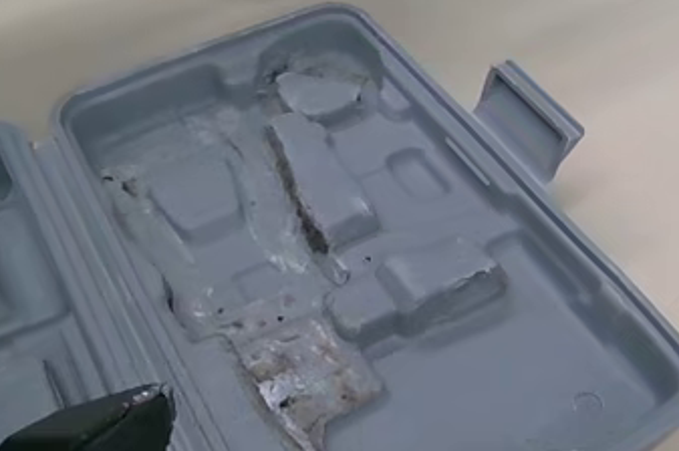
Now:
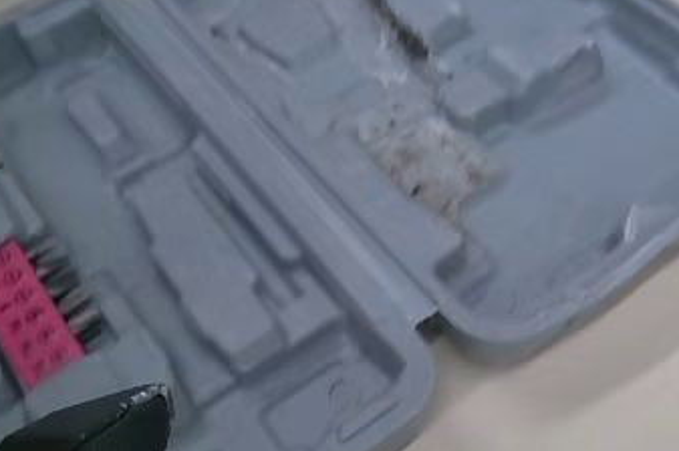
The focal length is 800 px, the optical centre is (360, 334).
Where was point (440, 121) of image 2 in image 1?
[326, 326]
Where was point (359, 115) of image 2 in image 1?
[248, 305]
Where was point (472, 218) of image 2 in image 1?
[337, 442]
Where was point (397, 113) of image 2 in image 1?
[288, 308]
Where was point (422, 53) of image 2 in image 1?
[322, 247]
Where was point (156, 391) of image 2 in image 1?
on the gripper
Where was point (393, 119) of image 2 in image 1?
[282, 314]
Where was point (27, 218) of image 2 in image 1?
out of view
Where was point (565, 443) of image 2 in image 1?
out of view
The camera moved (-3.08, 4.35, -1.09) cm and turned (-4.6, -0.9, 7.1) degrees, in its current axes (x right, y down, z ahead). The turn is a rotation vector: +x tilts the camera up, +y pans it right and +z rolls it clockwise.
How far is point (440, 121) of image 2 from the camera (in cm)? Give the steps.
Match in image 1: (326, 326)
Lens distortion: small
Corrected for the turn = (326, 326) rotated by (4.6, 0.9, -7.1) degrees = (334, 265)
Parallax in y = 265 - 121 = 144 px
Pixels from centre = 265 - 334 = -69 px
Depth = (focal length · move down - pixels from centre · move ahead) / parallax = (800 · 4.35 - (-69) · (-1.09)) / 144 = (3480 - 75.21) / 144 = 3404.79 / 144 = 23.6 cm
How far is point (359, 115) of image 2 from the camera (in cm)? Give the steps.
Match in image 1: (248, 305)
Lens distortion: small
Corrected for the turn = (248, 305) rotated by (4.6, 0.9, -7.1) degrees = (253, 254)
Parallax in y = 254 - 115 = 139 px
Pixels from centre = 254 - 334 = -80 px
Depth = (focal length · move down - pixels from centre · move ahead) / parallax = (800 · 4.35 - (-80) · (-1.09)) / 139 = (3480 - 87.2) / 139 = 3392.8 / 139 = 24.4 cm
